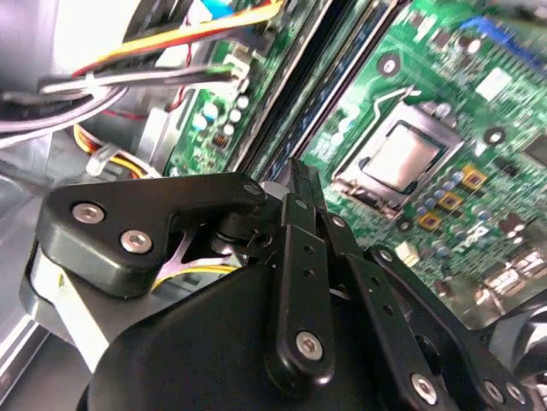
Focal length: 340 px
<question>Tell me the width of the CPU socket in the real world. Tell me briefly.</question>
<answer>Somewhere near 6.5 cm.</answer>
